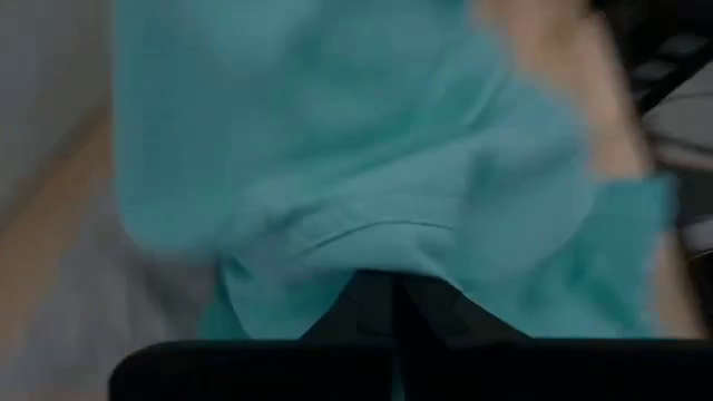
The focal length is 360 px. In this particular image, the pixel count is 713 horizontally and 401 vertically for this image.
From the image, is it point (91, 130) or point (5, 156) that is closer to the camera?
point (5, 156)

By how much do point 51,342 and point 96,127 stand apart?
0.137 metres

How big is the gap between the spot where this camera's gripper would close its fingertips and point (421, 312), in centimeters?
4.0

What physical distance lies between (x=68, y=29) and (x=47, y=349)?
6.61 inches

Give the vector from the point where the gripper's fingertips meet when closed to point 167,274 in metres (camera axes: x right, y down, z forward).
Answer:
(-0.116, 0.020, 0.087)

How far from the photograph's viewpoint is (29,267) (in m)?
0.188

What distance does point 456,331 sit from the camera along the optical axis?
2.39 inches

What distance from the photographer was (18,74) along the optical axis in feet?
0.584

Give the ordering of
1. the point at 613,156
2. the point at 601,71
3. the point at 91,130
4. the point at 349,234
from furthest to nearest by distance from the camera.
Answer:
1. the point at 601,71
2. the point at 613,156
3. the point at 91,130
4. the point at 349,234

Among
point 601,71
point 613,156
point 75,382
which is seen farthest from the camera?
point 601,71

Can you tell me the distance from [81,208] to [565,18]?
53.3 centimetres

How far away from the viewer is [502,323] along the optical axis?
64mm

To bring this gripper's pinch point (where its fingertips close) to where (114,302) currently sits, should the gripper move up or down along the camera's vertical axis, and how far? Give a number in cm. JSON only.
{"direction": "down", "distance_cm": 3.3}

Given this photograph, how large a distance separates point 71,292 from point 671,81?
0.786 m

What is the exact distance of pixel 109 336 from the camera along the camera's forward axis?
17.9 cm

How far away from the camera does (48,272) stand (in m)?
0.188

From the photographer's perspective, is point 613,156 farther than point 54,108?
Yes

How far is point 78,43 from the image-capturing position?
206 millimetres

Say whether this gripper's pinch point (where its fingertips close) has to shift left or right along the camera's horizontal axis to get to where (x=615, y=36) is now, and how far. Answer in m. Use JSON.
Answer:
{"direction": "right", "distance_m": 0.311}

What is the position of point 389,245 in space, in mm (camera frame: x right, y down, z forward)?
(8, 12, 102)

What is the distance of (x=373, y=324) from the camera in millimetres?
63

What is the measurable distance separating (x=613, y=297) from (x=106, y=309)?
0.902 feet

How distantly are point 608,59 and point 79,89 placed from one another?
506 mm

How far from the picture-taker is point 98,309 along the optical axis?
0.603 feet

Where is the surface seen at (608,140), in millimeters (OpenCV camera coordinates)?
(233, -59, 334)

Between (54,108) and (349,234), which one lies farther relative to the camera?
(54,108)

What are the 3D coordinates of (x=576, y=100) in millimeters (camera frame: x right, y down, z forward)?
(217, -103, 358)
